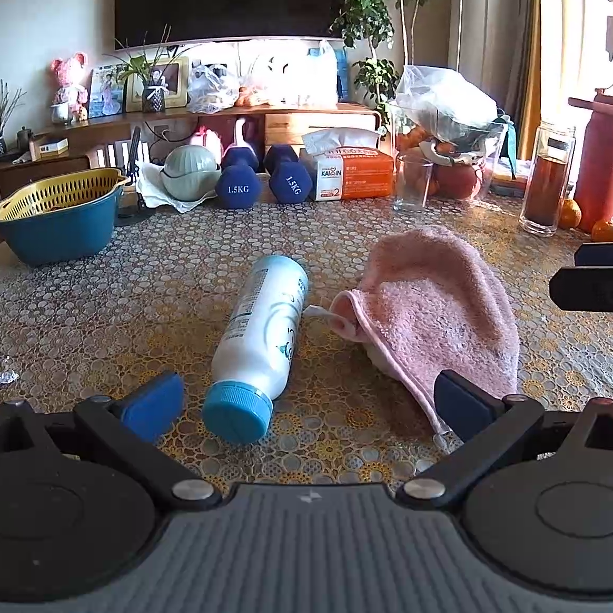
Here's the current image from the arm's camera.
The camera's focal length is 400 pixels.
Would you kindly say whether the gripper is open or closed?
It is open
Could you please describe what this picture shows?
A gripper faces a table with a patterned cover, holding a white and blue bottle lying on its side, a pink cloth, dumbbells, a tissue box and other household items, with a television and plants in the background.
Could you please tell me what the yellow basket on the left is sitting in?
A blue basin
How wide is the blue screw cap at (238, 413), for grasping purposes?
4 centimeters.
